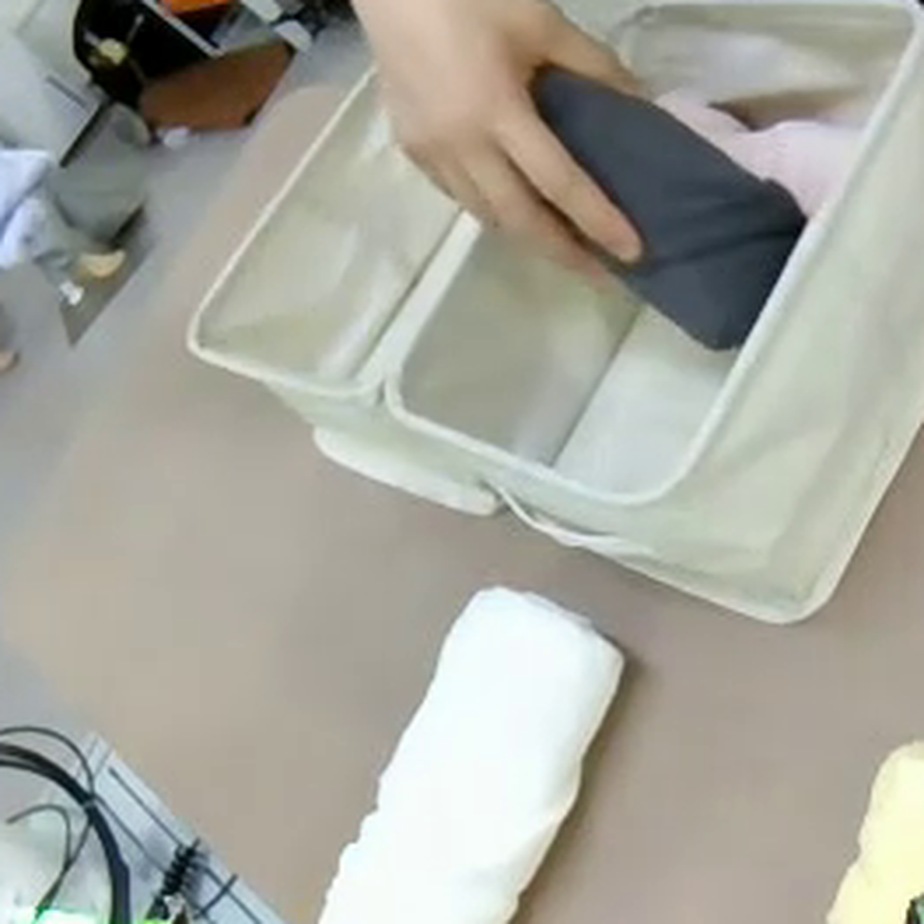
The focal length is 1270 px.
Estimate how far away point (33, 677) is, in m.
2.74
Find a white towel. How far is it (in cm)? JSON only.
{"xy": [481, 782], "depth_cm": 60.9}
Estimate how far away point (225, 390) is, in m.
1.01
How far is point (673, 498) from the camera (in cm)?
51.8
